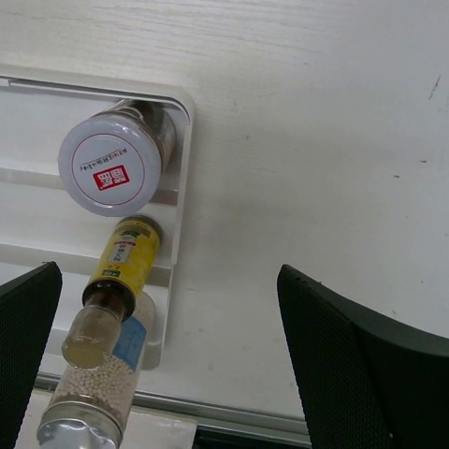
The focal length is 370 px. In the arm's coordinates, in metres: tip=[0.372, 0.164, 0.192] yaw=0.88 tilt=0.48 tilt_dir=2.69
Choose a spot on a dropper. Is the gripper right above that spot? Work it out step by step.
Dropper: at (123, 267)
Spot straight below the gripper: (202, 164)
Error right in the picture ≈ -0.047 m
Error up in the picture ≈ -0.054 m
Picture right, in the arm's axes = (cos(yaw), sin(yaw)) = (cos(0.88), sin(0.88)) = (0.637, 0.771)
Picture up, in the arm's axes = (-sin(yaw), cos(yaw)) = (-0.771, 0.637)
Move = error right × picture right + error up × picture up = -0.047 × (0.637, 0.771) + (-0.054) × (-0.771, 0.637) = (0.012, -0.071) m
Target = tip + move = (0.372, 0.164) + (0.012, -0.071) = (0.384, 0.093) m
Distance to move = √(0.012² + (-0.071)²) = 0.072 m
Lined up (within 0.02 m)? 0.072 ≥ 0.02, so no
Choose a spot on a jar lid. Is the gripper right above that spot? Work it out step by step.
Jar lid: at (110, 166)
Spot straight below the gripper: (202, 164)
Error right in the picture ≈ -0.046 m
Error up in the picture ≈ 0.021 m
Picture right, in the arm's axes = (cos(yaw), sin(yaw)) = (cos(0.88), sin(0.88)) = (0.637, 0.771)
Picture up, in the arm's axes = (-sin(yaw), cos(yaw)) = (-0.771, 0.637)
Move = error right × picture right + error up × picture up = -0.046 × (0.637, 0.771) + 0.021 × (-0.771, 0.637) = (-0.045, -0.022) m
Target = tip + move = (0.372, 0.164) + (-0.045, -0.022) = (0.327, 0.142) m
Distance to move = √((-0.045)² + (-0.022)²) = 0.050 m
Lined up (within 0.02 m)? 0.050 ≥ 0.02, so no
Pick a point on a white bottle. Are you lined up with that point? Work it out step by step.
White bottle: at (104, 383)
Spot straight below the gripper: (202, 164)
Error right in the picture ≈ -0.058 m
Error up in the picture ≈ -0.137 m
Picture right, in the arm's axes = (cos(yaw), sin(yaw)) = (cos(0.88), sin(0.88)) = (0.637, 0.771)
Picture up, in the arm's axes = (-sin(yaw), cos(yaw)) = (-0.771, 0.637)
Move = error right × picture right + error up × picture up = -0.058 × (0.637, 0.771) + (-0.137) × (-0.771, 0.637) = (0.069, -0.132) m
Target = tip + move = (0.372, 0.164) + (0.069, -0.132) = (0.441, 0.032) m
Distance to move = √(0.069² + (-0.132)²) = 0.149 m
Lined up (within 0.02 m)? 0.149 ≥ 0.02, so no
